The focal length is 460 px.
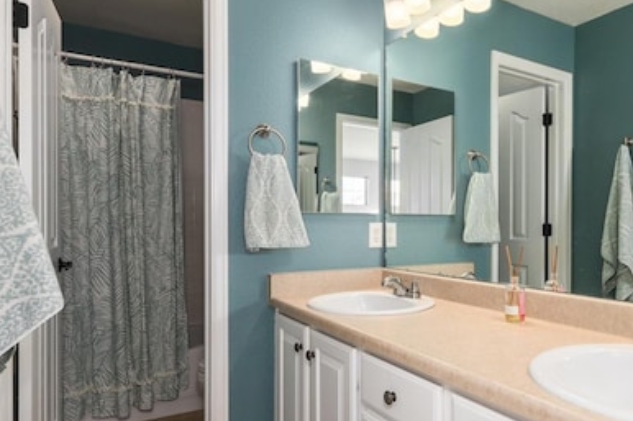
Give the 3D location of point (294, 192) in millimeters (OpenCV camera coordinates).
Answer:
(-76, -69, 1880)

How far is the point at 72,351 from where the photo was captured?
107 inches

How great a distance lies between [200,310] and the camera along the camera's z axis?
3195 millimetres

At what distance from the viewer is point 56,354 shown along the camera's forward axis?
6.92 feet

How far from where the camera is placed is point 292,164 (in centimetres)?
199

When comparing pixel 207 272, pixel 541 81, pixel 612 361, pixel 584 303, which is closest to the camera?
pixel 612 361

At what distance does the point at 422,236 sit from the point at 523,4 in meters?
0.99

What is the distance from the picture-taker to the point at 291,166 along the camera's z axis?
6.53 ft

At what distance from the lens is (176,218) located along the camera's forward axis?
300 cm

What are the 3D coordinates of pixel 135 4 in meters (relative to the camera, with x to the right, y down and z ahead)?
(-1.02, -1.19, 2.89)

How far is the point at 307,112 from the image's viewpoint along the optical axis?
2011 mm

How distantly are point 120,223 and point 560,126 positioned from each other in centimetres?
246

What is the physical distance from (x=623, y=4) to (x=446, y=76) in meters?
0.79

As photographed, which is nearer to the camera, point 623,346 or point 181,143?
point 623,346

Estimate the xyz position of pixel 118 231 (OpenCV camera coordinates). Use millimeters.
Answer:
(-1130, 134, 2875)

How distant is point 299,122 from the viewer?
2003 mm

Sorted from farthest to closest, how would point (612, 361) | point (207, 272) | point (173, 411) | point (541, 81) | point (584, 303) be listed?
1. point (173, 411)
2. point (207, 272)
3. point (541, 81)
4. point (584, 303)
5. point (612, 361)

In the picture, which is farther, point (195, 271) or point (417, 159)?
point (195, 271)

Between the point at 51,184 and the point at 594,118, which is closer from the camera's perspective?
the point at 594,118

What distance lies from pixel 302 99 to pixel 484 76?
0.76 m

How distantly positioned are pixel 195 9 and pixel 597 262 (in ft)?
8.60

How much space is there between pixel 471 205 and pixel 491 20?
0.70 meters

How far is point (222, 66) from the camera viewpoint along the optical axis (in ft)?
6.14
